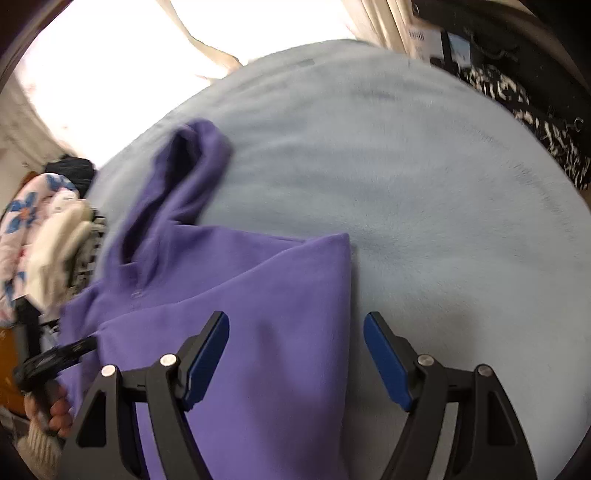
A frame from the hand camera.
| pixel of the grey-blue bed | (424, 184) |
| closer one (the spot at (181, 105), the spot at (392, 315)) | The spot at (392, 315). |
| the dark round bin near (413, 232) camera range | Can't see any dark round bin. |
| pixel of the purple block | Not in the image. |
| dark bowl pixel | Not visible. |
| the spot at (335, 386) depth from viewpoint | 4.6 in. |
